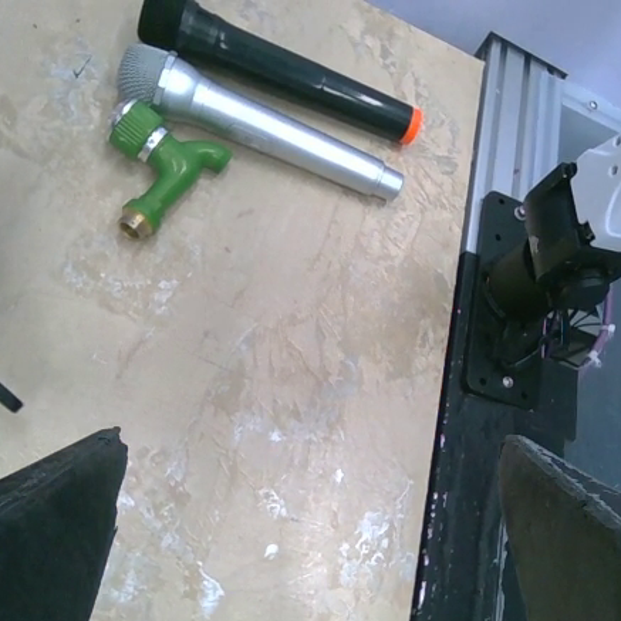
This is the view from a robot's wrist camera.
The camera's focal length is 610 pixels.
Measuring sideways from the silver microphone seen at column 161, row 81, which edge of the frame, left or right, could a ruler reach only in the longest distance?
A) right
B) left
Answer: A
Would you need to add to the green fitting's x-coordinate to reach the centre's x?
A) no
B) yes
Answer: B
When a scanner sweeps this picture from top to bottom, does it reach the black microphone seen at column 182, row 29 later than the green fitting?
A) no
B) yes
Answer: A
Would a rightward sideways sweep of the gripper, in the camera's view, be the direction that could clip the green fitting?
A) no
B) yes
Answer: A
